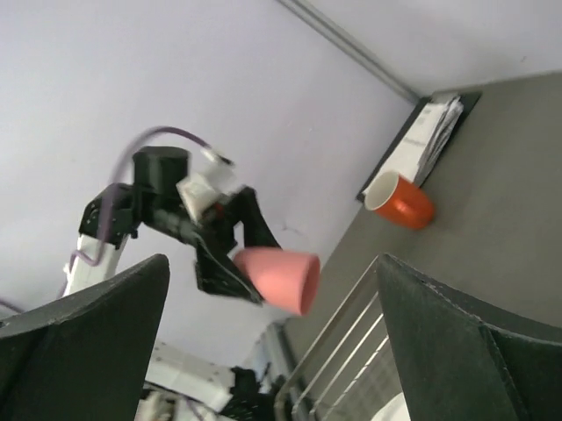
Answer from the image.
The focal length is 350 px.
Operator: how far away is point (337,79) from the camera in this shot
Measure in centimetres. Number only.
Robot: 86.1
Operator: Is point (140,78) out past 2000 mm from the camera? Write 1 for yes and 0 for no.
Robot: 0
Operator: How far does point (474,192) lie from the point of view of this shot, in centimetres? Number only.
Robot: 56.0
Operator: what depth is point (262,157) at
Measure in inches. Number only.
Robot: 34.5
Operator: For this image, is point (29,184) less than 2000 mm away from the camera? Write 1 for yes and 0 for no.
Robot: 1
